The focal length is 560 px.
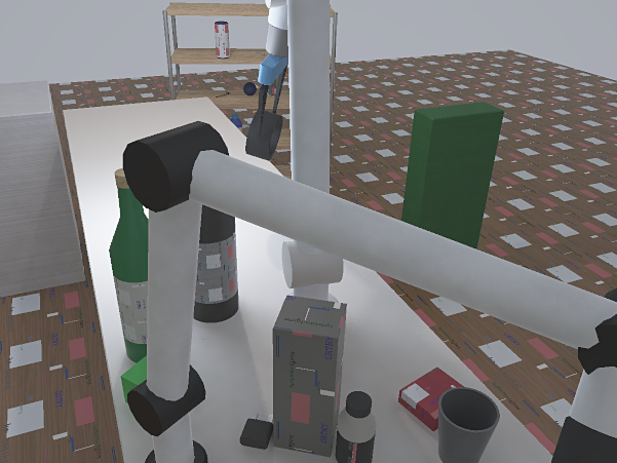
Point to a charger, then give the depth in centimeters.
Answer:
(257,432), 72.7 centimeters

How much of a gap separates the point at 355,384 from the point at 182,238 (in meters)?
0.46

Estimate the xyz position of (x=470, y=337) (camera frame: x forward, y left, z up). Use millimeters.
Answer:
(1902, -549, -358)

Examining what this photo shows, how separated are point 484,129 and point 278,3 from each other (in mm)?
1178

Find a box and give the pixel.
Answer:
(307, 374)

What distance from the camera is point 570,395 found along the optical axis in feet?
5.50

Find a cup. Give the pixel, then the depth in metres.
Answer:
(467,415), 0.726 metres

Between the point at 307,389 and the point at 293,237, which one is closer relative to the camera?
the point at 293,237

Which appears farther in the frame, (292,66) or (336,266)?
(336,266)

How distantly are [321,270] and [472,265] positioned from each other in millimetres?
473

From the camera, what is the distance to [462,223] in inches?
83.78

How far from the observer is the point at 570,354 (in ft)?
6.03

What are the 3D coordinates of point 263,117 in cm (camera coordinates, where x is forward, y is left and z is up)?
(115.1, 9.3, 23.4)

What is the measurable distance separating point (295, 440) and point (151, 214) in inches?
15.62

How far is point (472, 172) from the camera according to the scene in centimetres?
202.9

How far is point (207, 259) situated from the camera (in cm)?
88.4

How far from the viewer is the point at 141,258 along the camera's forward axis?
2.516 feet

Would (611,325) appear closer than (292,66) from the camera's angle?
Yes

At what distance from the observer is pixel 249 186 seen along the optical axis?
0.42m

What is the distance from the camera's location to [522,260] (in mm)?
2344
